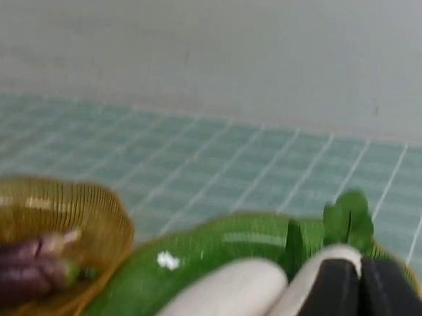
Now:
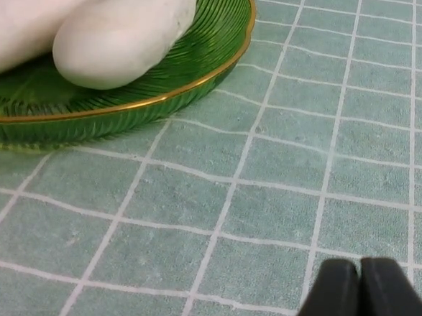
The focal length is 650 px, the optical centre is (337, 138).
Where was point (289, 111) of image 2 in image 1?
out of view
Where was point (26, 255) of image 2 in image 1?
out of view
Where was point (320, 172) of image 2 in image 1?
out of view
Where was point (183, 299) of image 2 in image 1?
out of view
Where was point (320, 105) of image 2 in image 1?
out of view
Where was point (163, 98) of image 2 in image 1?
out of view
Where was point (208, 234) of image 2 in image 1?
out of view
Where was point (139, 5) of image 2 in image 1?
hidden
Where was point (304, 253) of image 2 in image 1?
out of view
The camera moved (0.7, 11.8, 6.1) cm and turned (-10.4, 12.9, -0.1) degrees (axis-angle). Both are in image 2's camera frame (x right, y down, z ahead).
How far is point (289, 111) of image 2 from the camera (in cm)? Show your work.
Same point in image 1: out of view, so can't triangulate
Estimated depth ~ 41.2 cm
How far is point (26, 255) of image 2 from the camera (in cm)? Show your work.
Same point in image 1: out of view, so can't triangulate
Estimated depth ~ 29.2 cm
